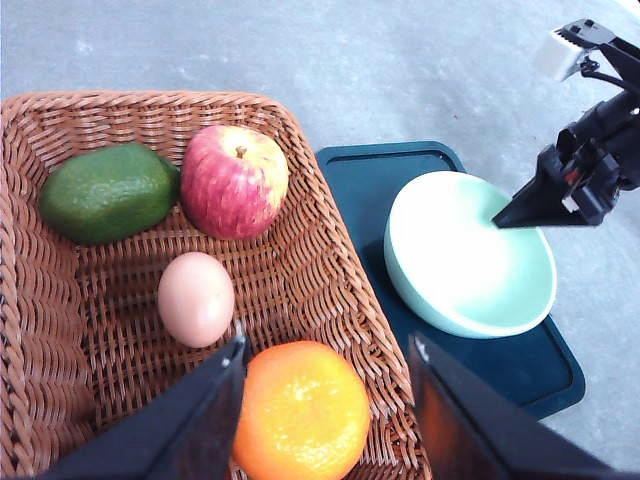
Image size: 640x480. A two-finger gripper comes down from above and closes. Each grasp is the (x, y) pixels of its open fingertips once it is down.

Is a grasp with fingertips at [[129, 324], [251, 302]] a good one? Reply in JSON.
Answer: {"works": true}

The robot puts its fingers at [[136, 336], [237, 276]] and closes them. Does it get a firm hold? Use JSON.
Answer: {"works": true}

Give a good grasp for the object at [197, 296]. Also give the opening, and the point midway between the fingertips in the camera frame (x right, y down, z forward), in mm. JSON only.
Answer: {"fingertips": [[137, 315], [244, 305]], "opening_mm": 65, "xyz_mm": [-88, 45, 288]}

